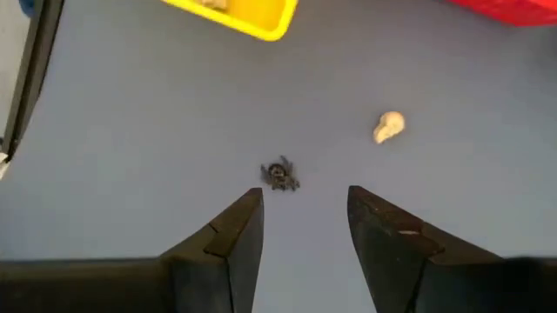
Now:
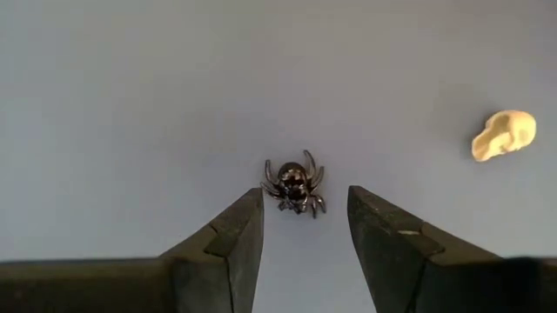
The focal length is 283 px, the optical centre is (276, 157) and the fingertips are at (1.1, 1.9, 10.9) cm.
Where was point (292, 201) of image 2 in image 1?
[278, 183]
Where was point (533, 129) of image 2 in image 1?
[402, 121]
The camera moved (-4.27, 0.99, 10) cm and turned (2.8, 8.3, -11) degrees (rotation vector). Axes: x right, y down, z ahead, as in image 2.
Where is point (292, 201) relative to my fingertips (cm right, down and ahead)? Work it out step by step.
Match in image 1: (278, 183)
Lens distortion: small
Without the rotation = (278, 183) rotated by (-2.8, -8.3, 11) degrees = (230, 193)
Parallax in x = 230 - 292 = -62 px
Pixels from centre = 230 - 276 = -46 px
Depth = (focal length · move right - pixels from centre · move ahead) / parallax = (283 · (-4.27) - (-46) · 10) / (-62) = (-1208.41 - (-460)) / (-62) = -748.41 / (-62) = 12.1 cm
Right of the camera = (x - centre x) · depth / focal length = (292 - 276) · 12.1 / 283 = 0.7 cm
Down from the camera = (y - centre y) · depth / focal length = (201 - 157) · 12.1 / 283 = 1.9 cm
From the fingertips = (right, down, depth) - fingertips = (0.7, 1.9, 12.1) - (1.1, 1.9, 10.9) = (-0.4, 0.0, 1.2) cm
Between the fingers? maybe
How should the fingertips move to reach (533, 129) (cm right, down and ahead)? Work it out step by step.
Match in image 1: (402, 121)
Lens distortion: small
Without the rotation = (402, 121) rotated by (-2.8, -8.3, 11) degrees = (358, 156)
Parallax in x = 358 - 533 = -175 px
Pixels from centre = 358 - 276 = 82 px
Depth = (focal length · move right - pixels from centre · move ahead) / parallax = (283 · (-4.27) - 82 · 10) / (-175) = (-1208.41 - 820) / (-175) = -2028.41 / (-175) = 11.6 cm
Right of the camera ≈ 10.7 cm
Down from the camera ≈ -1.2 cm
From the fingertips = (right, down, depth) - fingertips = (10.7, -1.2, 11.6) - (1.1, 1.9, 10.9) = (9.6, -3.1, 0.7) cm
Between the fingers? no
